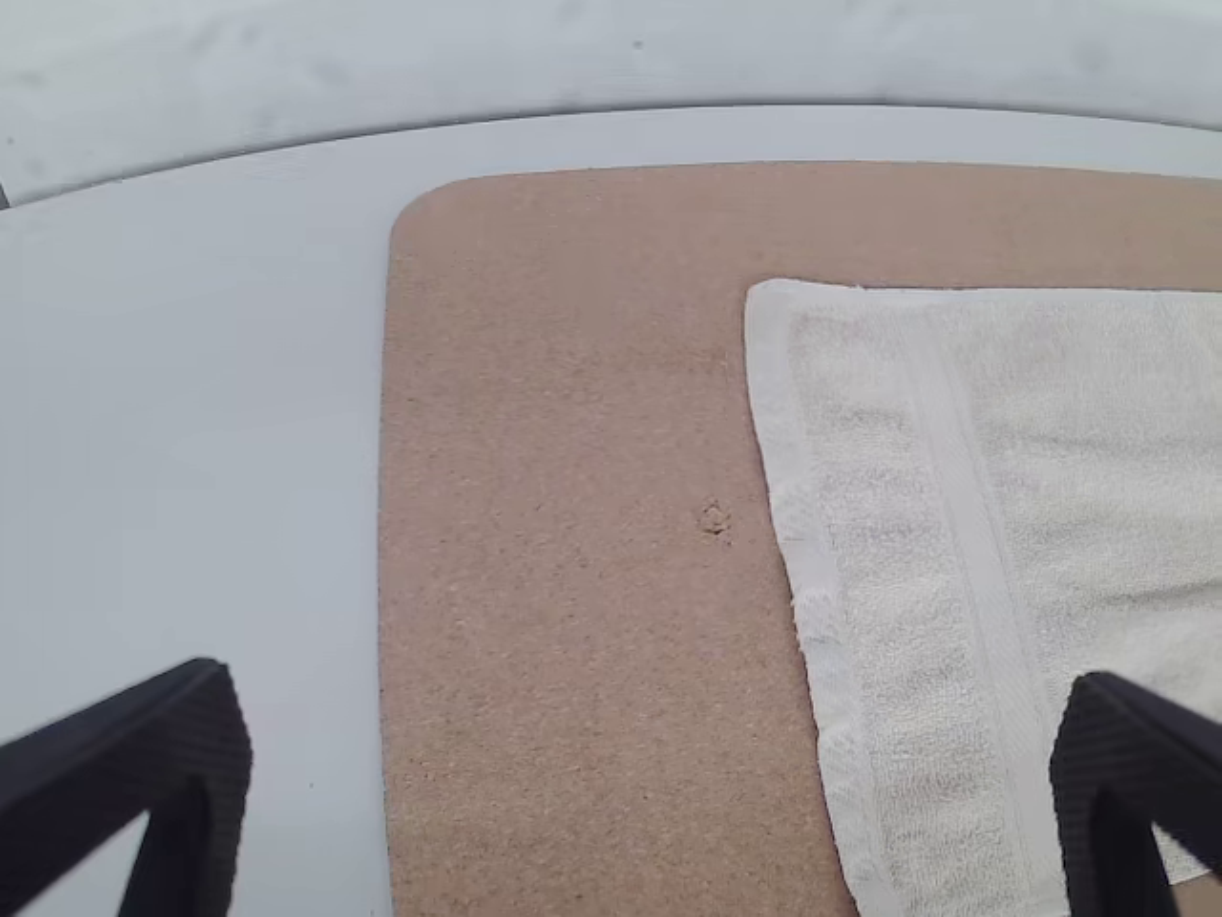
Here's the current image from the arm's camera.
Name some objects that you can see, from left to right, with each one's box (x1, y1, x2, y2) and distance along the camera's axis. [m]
brown cork board: [380, 164, 1222, 917]; 0.343 m
white cloth towel: [747, 281, 1222, 917]; 0.388 m

